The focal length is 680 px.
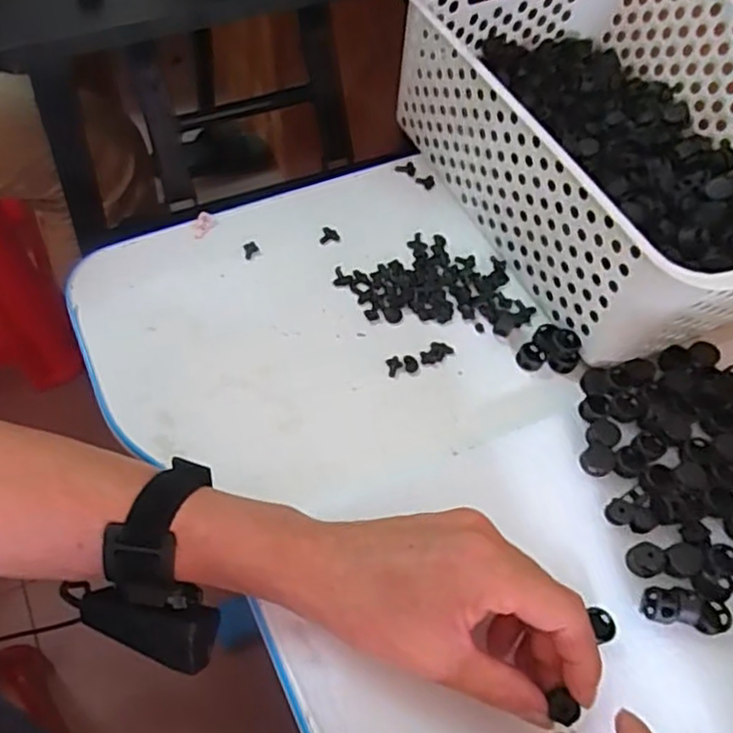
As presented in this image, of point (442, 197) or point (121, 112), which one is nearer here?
point (442, 197)

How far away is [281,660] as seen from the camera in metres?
0.34

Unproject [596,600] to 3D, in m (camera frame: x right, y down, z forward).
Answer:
(0.113, 0.121, 0.379)

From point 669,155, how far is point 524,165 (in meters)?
0.14

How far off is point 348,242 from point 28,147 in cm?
41.3

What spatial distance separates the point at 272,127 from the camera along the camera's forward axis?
1.47 m

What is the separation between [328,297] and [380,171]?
138 millimetres

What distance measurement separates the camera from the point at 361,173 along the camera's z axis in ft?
1.78

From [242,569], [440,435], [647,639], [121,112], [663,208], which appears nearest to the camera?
[242,569]

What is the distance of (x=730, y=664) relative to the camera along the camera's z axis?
374mm

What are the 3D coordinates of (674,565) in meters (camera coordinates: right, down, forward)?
(0.154, 0.104, 0.390)

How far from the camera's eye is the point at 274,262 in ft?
1.57

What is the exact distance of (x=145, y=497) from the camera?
32.2 centimetres

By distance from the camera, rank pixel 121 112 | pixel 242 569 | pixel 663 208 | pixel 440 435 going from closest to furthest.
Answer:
1. pixel 242 569
2. pixel 440 435
3. pixel 663 208
4. pixel 121 112

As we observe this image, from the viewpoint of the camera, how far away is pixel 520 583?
11.96 inches

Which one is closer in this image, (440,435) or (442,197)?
(440,435)

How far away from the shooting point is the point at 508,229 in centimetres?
48.1

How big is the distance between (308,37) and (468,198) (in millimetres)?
288

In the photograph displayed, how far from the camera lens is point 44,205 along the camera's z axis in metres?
0.77

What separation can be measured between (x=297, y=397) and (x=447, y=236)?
0.570ft

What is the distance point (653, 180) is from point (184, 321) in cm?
33.5

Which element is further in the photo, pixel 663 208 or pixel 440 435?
pixel 663 208

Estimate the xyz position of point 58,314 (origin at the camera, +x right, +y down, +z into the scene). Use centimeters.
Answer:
(-45.4, -7.5, 92.1)
